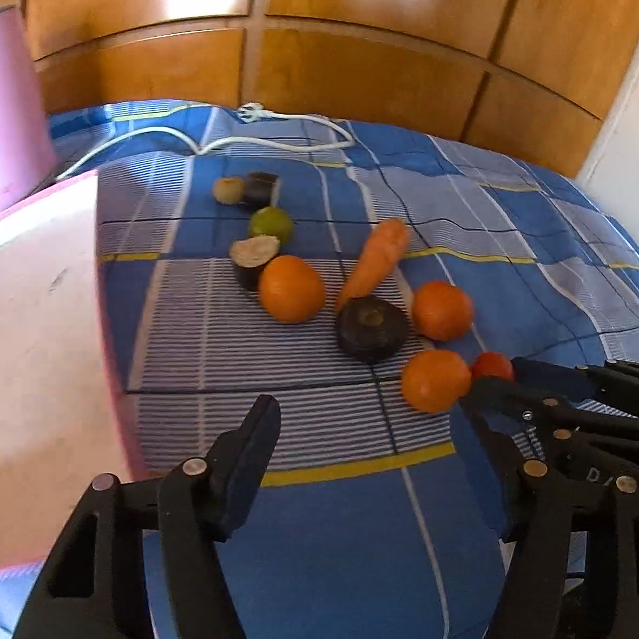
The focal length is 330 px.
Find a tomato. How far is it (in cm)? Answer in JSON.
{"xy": [489, 364], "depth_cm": 17.9}
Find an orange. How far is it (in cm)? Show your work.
Pixel: (435, 379)
Opposite edges: (436, 349), (436, 412)
Size in the image = 412 - 349 = 63 px
Actual size ≈ 3.3 cm
Distance from the camera = focal length * actual size / size in the image = 330 * 3.3 / 63 = 17.3 cm
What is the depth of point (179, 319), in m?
0.17
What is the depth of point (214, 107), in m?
0.35
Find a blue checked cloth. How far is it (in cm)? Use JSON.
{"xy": [366, 535], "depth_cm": 12.3}
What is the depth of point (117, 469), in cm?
10.7
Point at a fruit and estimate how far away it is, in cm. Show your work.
Pixel: (441, 308)
Opposite edges: (432, 339), (450, 284)
Size in the image = sqrt((450 - 432)^2 + (339 - 284)^2) = 58 px
Actual size ≈ 3.6 cm
Distance from the camera = focal length * actual size / size in the image = 330 * 3.6 / 58 = 20.5 cm
